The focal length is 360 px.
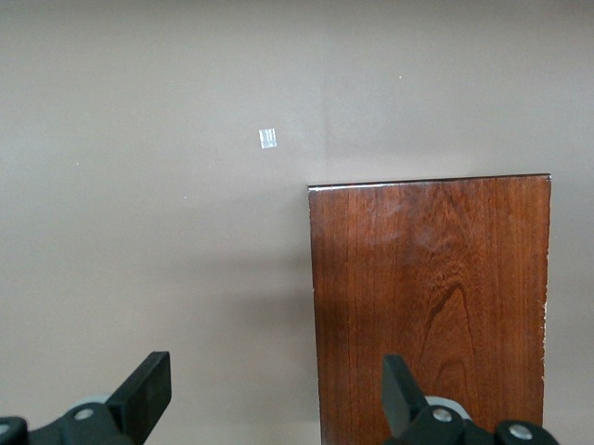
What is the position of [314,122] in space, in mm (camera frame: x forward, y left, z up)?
(570, -23, 165)

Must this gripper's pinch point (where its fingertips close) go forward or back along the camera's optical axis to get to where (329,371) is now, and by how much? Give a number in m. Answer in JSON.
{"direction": "forward", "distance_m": 0.237}

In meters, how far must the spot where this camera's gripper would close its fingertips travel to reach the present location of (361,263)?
0.23

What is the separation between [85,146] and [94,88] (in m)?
0.09

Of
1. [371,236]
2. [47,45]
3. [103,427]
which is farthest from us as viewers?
[47,45]

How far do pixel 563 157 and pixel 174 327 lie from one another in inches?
27.66

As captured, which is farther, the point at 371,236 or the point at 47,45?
the point at 47,45

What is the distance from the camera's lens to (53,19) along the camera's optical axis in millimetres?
553

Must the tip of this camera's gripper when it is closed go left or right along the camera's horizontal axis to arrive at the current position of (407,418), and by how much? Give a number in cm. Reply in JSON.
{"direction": "right", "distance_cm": 4.5}

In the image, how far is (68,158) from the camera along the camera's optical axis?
580 millimetres

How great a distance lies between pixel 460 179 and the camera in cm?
37.5

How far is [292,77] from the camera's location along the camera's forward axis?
1.842ft

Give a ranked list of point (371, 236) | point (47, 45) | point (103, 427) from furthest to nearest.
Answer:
point (47, 45)
point (371, 236)
point (103, 427)

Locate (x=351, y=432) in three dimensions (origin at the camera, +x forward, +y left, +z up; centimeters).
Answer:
(41.1, -5.9, -23.7)

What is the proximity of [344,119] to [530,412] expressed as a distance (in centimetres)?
45.8

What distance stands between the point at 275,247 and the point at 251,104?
0.761 feet

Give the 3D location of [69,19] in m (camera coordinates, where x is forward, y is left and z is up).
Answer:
(0.553, 0.357, 0.322)

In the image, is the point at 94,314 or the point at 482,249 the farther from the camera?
the point at 94,314

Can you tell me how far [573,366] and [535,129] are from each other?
1.365 ft

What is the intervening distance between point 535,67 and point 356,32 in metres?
0.29

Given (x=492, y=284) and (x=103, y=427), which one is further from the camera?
(x=492, y=284)

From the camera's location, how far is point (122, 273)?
0.60m

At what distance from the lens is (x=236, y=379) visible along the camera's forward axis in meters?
0.63

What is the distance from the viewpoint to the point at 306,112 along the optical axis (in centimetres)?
56.8

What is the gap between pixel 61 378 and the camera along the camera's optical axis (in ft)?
2.07

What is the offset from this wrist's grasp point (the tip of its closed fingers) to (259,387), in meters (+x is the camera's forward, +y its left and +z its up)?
(0.464, 0.061, -0.220)

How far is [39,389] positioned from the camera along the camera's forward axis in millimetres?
633
